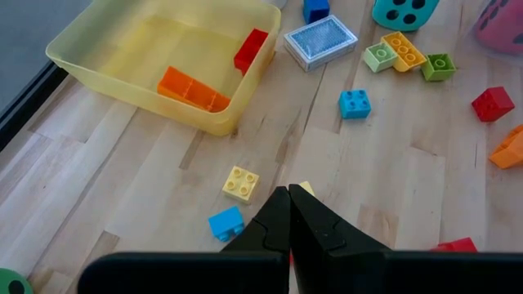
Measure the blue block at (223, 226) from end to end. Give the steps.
Actual span ≈ 3.1 cm
Opposite edges: (212, 232), (241, 218)
Span in the image = √((241 - 212)² + (232 - 218)²) = 32 px
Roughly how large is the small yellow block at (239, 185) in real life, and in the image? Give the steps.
Actual span ≈ 3.3 cm
Opposite edges: (235, 197), (246, 170)
Span in the image = √((246 - 235)² + (197 - 170)²) = 29 px
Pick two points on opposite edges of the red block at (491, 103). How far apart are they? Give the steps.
Actual span ≈ 3.6 cm
Opposite edges: (484, 92), (500, 116)
Span in the image = √((500 - 484)² + (116 - 92)²) = 29 px
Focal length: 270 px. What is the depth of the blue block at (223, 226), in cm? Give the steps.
Distance from the camera = focal length × actual span / span in the image = 270 × 3.1 / 32 = 26.2 cm
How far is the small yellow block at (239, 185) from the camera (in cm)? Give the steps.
Distance from the camera = focal length × actual span / span in the image = 270 × 3.3 / 29 = 30.7 cm
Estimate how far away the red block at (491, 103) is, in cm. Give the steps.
Distance from the camera = focal length × actual span / span in the image = 270 × 3.6 / 29 = 33.5 cm
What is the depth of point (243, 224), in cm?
29.5
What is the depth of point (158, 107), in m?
0.33
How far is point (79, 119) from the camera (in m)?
0.36
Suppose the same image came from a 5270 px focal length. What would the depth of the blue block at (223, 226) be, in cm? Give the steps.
Distance from the camera = focal length × actual span / span in the image = 5270 × 3.1 / 32 = 510.5 cm
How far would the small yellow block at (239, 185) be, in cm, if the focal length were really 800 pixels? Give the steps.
Distance from the camera = focal length × actual span / span in the image = 800 × 3.3 / 29 = 91.0 cm
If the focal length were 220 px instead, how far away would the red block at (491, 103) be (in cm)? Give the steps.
Distance from the camera = focal length × actual span / span in the image = 220 × 3.6 / 29 = 27.3 cm
